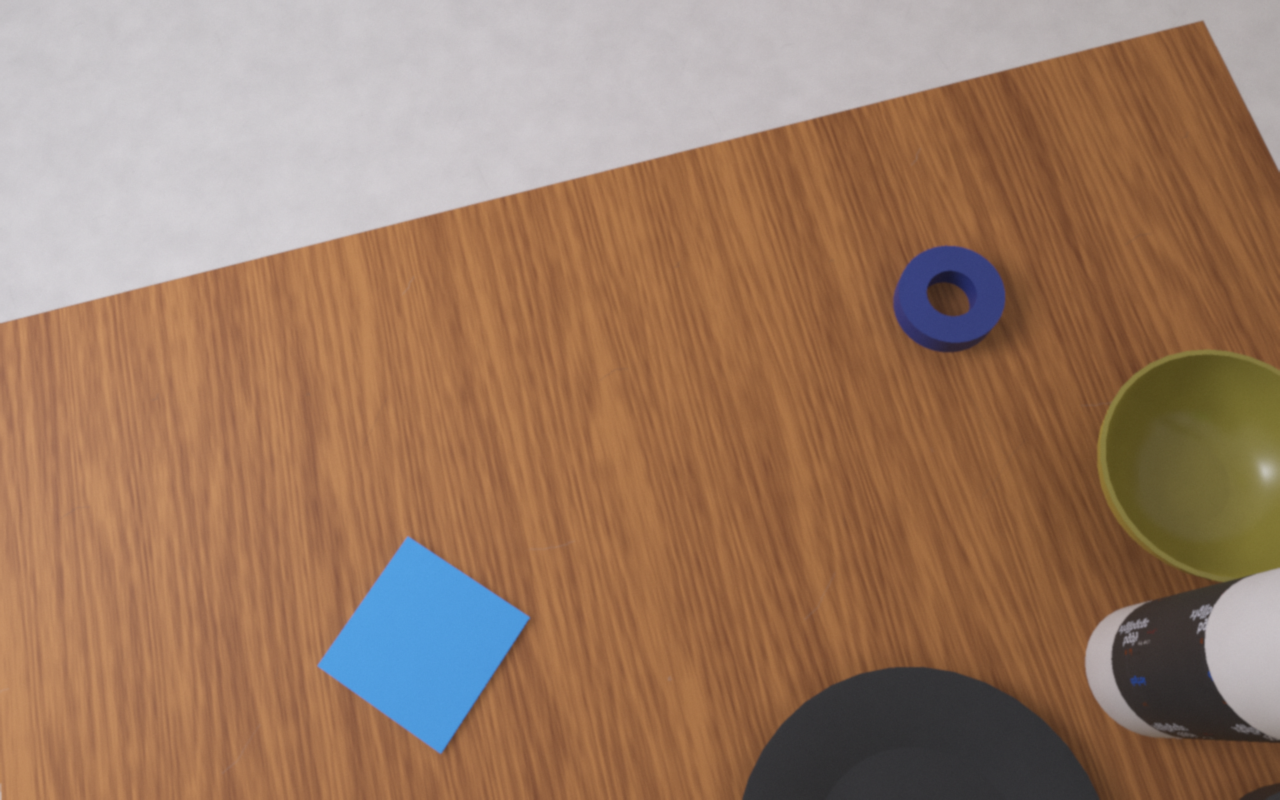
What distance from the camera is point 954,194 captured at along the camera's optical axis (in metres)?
0.70

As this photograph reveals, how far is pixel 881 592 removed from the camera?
628 millimetres

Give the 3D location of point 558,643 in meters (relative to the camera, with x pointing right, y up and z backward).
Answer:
(-0.050, -0.149, -0.629)

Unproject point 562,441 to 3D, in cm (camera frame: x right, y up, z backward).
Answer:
(-5.0, -2.7, -66.7)

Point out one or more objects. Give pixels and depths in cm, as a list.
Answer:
- bowl (1197,462): 63.7 cm

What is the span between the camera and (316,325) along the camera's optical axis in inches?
27.55

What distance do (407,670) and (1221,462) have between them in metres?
0.52

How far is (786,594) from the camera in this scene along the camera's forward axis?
63.0cm

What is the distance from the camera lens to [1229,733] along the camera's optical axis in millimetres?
486

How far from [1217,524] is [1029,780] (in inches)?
7.73

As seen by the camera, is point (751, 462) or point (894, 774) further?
point (751, 462)

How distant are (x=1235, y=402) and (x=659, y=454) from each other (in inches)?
14.00

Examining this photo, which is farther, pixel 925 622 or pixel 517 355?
pixel 517 355

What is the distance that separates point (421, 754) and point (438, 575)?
10.6 centimetres

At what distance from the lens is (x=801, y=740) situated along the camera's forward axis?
1.944 feet

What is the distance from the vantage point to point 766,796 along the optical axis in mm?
584

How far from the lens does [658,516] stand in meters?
0.65
